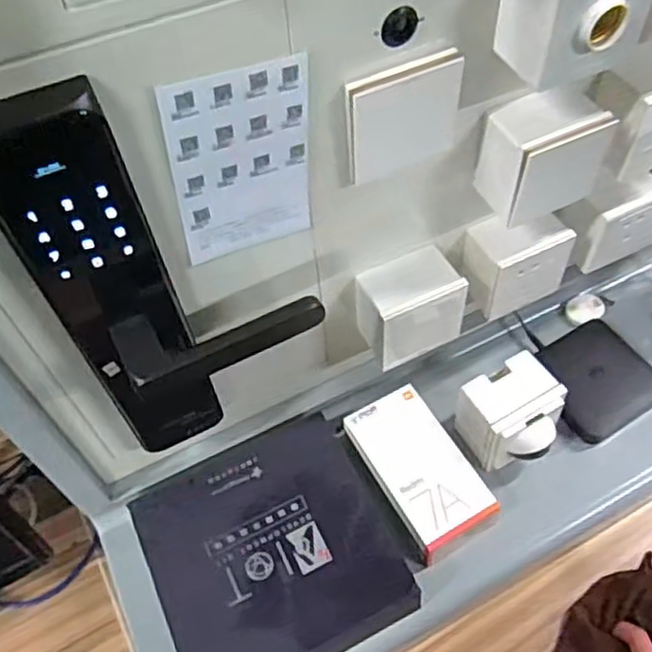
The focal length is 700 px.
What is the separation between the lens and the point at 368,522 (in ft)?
2.10

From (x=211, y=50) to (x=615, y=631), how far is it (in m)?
0.61

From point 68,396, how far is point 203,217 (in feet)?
0.64

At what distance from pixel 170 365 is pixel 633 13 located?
0.39 metres

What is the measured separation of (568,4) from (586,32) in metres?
0.03

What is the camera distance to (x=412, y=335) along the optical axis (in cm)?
74.5

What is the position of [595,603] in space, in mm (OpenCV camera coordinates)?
(264, 271, 673)

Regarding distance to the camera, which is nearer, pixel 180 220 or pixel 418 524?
pixel 180 220

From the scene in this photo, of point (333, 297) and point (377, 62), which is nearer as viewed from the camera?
point (377, 62)

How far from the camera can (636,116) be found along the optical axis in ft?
1.83

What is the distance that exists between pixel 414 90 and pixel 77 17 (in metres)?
0.22

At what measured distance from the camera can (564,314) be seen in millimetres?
818

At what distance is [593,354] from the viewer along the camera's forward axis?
30.34 inches

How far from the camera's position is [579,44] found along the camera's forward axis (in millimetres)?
450

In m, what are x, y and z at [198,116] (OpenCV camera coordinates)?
(-0.077, -0.128, 0.432)

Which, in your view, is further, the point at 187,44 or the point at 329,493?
the point at 329,493

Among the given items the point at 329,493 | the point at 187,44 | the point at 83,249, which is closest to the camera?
the point at 187,44

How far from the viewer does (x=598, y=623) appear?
0.66 meters

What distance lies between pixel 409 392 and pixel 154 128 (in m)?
0.40

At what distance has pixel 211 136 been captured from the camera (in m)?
0.45

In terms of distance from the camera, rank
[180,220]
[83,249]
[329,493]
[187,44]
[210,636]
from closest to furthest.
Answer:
[187,44]
[83,249]
[180,220]
[210,636]
[329,493]

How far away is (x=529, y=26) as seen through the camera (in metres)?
0.45

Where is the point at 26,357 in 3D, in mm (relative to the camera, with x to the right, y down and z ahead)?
(-214, 22, 523)
